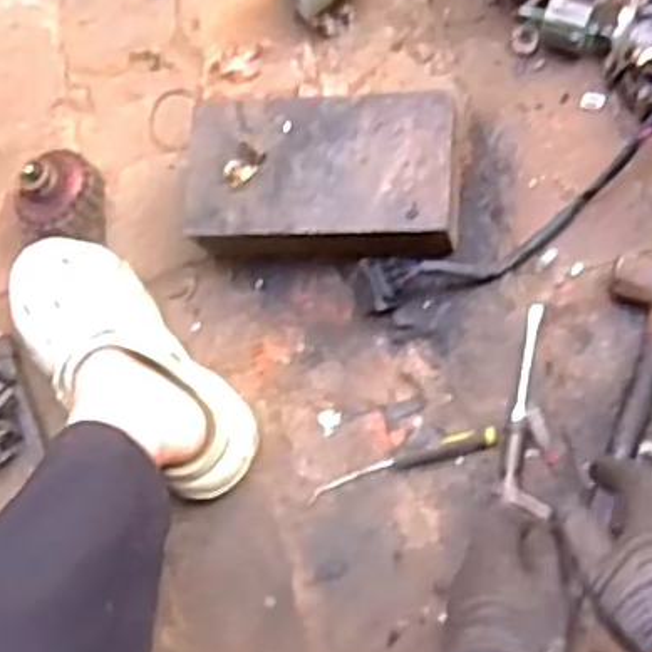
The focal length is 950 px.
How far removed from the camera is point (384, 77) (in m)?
0.863

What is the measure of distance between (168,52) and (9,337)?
29.9 centimetres

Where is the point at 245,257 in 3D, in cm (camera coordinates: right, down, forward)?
(-7.1, -6.0, 85.6)

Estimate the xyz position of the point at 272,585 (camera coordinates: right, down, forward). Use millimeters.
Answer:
(-46, 223, 802)

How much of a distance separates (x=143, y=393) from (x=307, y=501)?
0.549ft

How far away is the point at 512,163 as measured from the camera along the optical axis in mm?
809

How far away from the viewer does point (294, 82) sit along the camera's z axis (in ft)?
2.877

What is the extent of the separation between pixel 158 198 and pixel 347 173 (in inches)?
8.05

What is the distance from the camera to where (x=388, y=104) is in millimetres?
791

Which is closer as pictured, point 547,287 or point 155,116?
point 547,287

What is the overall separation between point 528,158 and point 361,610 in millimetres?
409

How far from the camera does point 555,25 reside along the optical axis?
78.2cm

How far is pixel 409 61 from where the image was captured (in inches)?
33.74

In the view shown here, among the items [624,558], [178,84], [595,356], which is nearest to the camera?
[624,558]

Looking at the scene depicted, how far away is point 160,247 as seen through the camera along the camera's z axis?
0.904 meters

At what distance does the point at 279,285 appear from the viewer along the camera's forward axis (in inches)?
33.38

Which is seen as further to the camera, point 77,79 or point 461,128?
point 77,79

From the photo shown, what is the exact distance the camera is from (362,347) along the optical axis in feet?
2.703

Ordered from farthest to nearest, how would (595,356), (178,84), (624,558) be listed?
(178,84)
(595,356)
(624,558)

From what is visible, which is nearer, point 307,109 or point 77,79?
point 307,109

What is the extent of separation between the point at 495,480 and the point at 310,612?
7.60 inches

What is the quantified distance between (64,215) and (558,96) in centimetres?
44.1

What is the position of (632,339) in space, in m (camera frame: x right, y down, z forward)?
(0.249, 0.011, 0.755)
